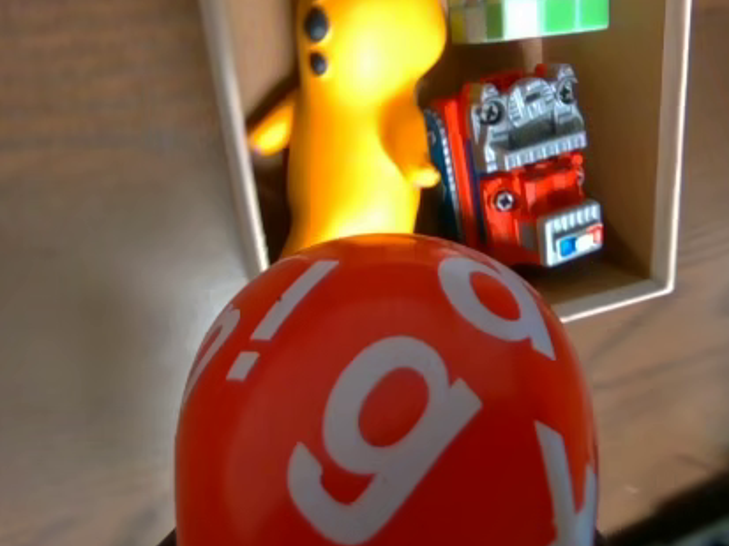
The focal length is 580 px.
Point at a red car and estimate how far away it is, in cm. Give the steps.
Position in the image: (521, 216)
Opposite edges: (495, 75), (531, 264)
Size in the image = √((531 − 495)² + (264 − 75)²) = 192 px
True size ≈ 9.2 cm
Distance = focal length × true size ÷ size in the image = 580 × 9.2 ÷ 192 = 27.8 cm
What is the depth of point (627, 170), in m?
0.272
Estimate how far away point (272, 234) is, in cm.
29.7
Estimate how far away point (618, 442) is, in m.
0.432
